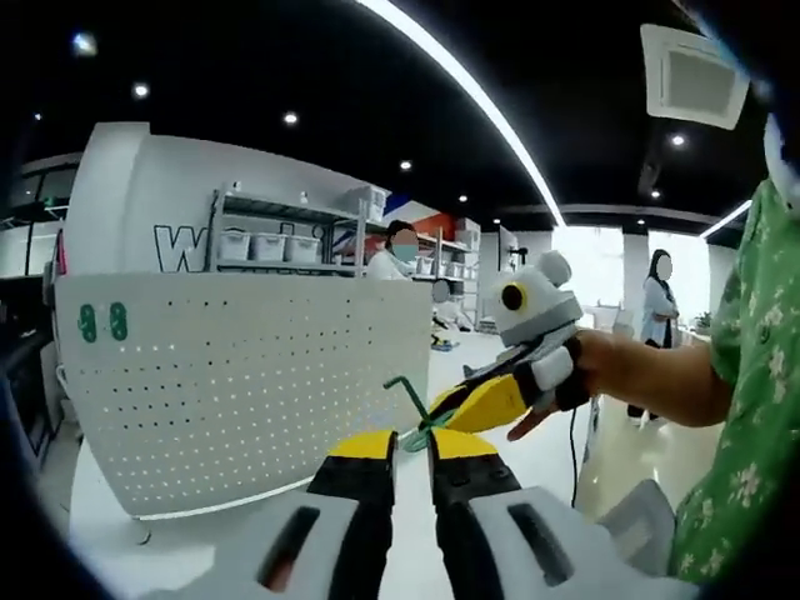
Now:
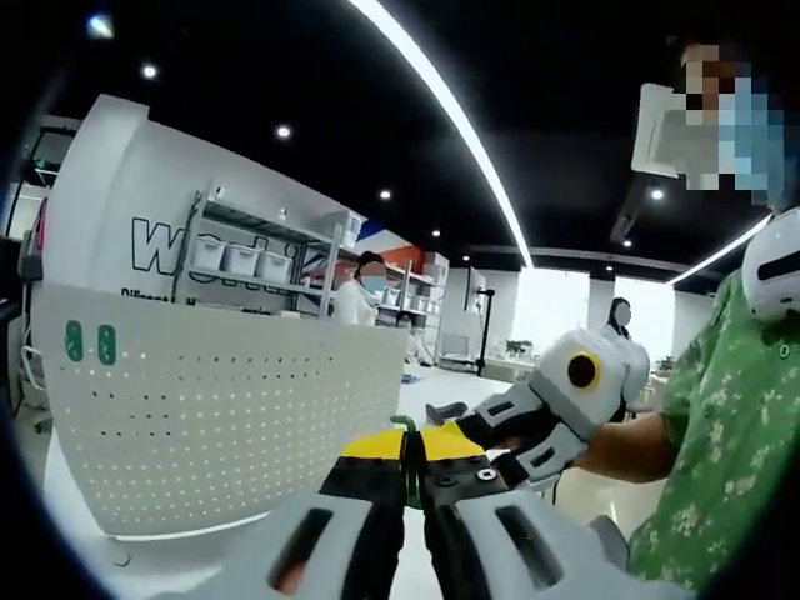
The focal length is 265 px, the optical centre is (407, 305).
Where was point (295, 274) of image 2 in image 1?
[326, 254]
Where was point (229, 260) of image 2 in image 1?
[256, 249]
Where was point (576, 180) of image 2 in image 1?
[595, 131]
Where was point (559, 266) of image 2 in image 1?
[590, 223]
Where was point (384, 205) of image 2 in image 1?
[406, 176]
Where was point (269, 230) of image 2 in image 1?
[293, 215]
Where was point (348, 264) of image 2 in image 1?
[378, 238]
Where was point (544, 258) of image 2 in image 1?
[574, 215]
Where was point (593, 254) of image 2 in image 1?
[623, 208]
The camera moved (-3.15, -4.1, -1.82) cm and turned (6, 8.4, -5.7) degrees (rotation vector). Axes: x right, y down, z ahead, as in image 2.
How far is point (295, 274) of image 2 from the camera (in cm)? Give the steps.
Match in image 1: (326, 254)
Lens distortion: small
Corrected for the turn = (326, 254) rotated by (-6, -8.4, 5.7) degrees = (287, 270)
Shift in x = 287 - 295 = -8 px, too small to triangulate
Estimated depth: about 293.1 cm
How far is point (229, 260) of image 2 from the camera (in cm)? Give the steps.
Match in image 1: (256, 249)
Lens distortion: too large to triangulate
Estimated depth: about 180.4 cm
